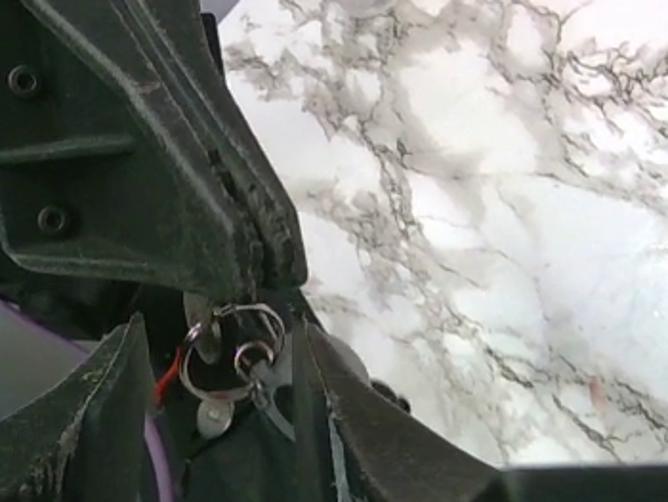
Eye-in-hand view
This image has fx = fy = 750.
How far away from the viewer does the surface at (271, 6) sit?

Approximately 61.3 centimetres.

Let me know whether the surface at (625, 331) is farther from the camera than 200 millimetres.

Yes

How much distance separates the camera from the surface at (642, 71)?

Roughly 37.9 centimetres.

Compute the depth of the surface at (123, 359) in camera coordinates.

Roughly 12.3 centimetres.

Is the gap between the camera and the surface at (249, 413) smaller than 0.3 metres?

No

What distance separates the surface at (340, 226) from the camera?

Around 46.1 centimetres.

